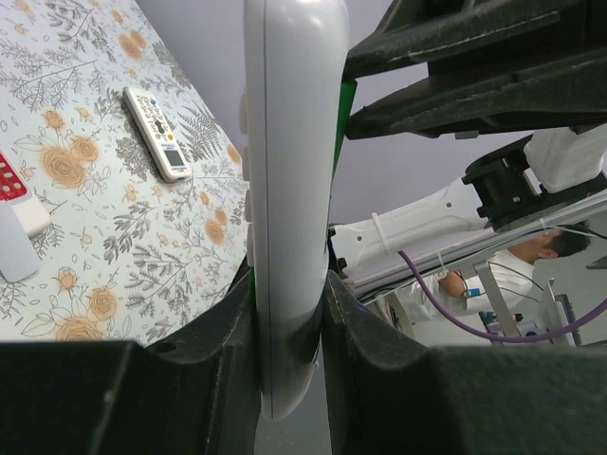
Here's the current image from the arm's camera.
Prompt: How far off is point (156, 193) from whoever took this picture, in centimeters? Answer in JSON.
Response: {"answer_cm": 46.6}

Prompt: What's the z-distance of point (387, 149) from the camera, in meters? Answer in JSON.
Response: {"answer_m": 0.741}

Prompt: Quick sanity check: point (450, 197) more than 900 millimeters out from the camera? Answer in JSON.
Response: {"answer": false}

